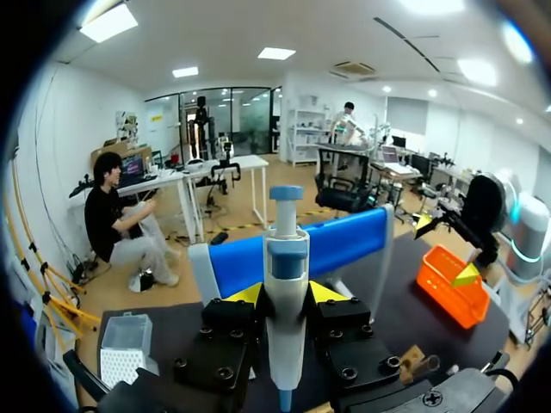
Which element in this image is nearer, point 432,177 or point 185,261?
point 185,261

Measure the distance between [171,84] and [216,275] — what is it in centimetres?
588.1

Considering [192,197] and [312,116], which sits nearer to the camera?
[192,197]

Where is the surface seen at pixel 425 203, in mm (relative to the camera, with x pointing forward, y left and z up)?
(2784, -2757, 227)

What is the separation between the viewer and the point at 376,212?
10.21 inches

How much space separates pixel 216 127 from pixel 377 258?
5.504m

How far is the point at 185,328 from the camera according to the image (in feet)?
1.022

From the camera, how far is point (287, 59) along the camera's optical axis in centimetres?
282.4

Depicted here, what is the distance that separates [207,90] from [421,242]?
19.169ft

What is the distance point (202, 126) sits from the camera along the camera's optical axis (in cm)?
238.9

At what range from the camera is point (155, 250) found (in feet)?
3.560

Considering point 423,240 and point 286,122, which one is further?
point 286,122

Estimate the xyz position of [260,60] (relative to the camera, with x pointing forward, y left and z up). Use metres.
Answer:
(2.898, 0.518, 3.367)

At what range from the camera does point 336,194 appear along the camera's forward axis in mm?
1574

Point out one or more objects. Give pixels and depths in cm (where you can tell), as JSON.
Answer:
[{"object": "pipette", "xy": [287, 258], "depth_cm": 8.5}, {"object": "tip box", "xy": [120, 349]}]

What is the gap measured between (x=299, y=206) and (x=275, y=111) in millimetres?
4148

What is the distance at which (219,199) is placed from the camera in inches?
107.08

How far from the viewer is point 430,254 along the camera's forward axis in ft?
1.392
